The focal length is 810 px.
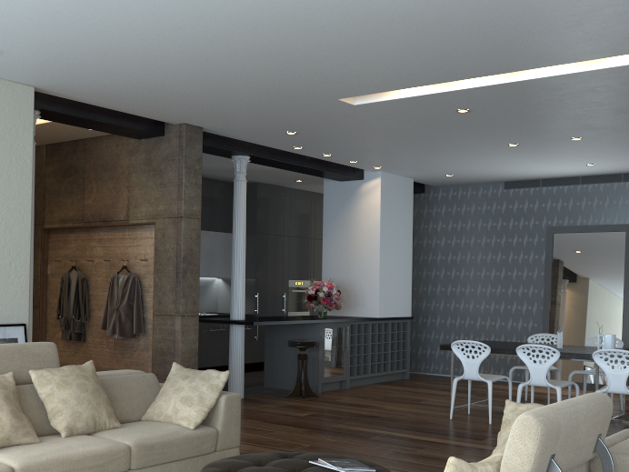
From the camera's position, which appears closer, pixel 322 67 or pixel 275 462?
pixel 275 462

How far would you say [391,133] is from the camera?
8675 mm

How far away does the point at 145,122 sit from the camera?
8.24 meters

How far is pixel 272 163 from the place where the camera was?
33.4 feet

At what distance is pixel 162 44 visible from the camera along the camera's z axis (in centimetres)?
562

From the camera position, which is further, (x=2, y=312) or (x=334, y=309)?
(x=334, y=309)

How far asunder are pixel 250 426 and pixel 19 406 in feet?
10.4

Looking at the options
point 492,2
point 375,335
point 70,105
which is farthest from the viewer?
point 375,335

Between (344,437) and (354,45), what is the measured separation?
11.4 ft

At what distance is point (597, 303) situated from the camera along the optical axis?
1122 cm

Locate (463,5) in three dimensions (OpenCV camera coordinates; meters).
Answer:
(0.87, -1.34, 4.82)

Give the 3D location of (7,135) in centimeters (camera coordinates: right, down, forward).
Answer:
(-253, -82, 663)

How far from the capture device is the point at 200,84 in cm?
670

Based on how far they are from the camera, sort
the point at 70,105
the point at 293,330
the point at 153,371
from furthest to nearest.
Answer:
the point at 293,330, the point at 153,371, the point at 70,105

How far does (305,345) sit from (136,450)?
493 centimetres

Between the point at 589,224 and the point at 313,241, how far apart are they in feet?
15.1

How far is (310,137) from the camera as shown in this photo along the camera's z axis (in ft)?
29.5

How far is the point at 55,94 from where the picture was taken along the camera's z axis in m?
7.11

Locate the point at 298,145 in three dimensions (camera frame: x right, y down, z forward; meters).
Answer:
(-0.19, -1.05, 9.52)

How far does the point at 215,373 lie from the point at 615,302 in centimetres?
732

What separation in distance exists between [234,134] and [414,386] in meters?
4.49

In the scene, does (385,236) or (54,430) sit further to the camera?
(385,236)

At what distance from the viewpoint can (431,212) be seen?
1296cm
